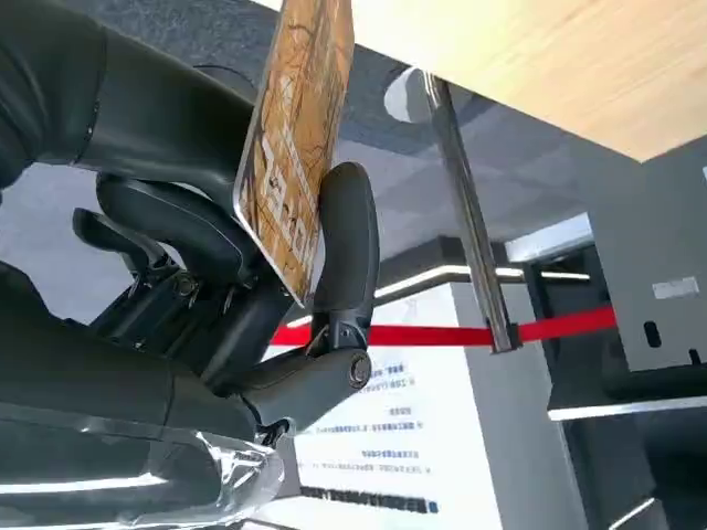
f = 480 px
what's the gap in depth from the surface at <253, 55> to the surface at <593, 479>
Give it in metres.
2.31
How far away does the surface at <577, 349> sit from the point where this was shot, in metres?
1.13
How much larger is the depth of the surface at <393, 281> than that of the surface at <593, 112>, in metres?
3.16
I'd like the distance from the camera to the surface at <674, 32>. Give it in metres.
0.33
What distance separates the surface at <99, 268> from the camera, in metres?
2.83
